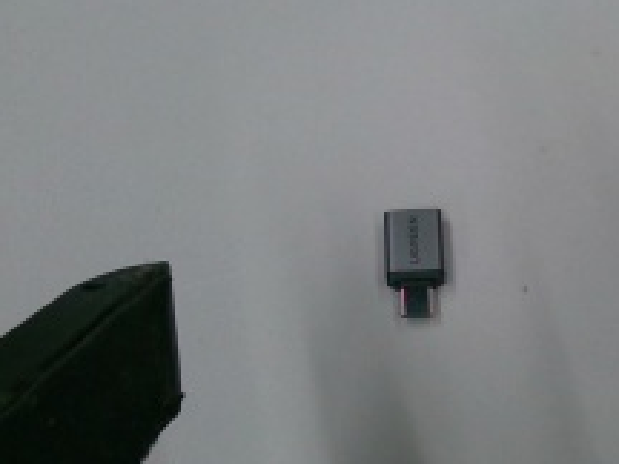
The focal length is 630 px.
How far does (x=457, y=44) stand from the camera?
17.5 centimetres

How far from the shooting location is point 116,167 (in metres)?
0.18

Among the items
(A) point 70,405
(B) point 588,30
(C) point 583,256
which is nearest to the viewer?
(A) point 70,405

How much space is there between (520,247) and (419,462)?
5.7cm

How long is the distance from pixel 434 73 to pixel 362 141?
29mm

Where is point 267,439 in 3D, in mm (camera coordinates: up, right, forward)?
(-48, -9, 149)

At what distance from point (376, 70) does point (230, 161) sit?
0.05 meters

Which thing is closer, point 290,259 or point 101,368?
point 101,368

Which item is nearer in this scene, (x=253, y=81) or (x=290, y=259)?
(x=290, y=259)

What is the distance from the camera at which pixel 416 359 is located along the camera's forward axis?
148mm

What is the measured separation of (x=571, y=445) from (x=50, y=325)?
112 mm

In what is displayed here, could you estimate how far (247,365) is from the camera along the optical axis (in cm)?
15.5

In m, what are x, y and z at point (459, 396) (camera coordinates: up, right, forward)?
(-0.039, 0.035, 0.143)

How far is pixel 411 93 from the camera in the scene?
0.17 meters

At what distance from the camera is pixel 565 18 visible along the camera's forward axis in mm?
171

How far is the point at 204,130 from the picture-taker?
0.18 metres

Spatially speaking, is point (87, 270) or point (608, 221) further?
point (87, 270)

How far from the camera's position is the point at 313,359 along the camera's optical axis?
6.01 inches

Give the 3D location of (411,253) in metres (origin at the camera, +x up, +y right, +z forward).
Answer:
(-0.005, 0.025, 0.150)

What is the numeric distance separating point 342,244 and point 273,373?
0.04 meters

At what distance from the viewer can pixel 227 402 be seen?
0.503 feet

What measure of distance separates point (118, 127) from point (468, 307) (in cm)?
10.9

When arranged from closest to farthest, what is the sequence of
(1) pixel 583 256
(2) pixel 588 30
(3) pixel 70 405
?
(3) pixel 70 405 < (1) pixel 583 256 < (2) pixel 588 30
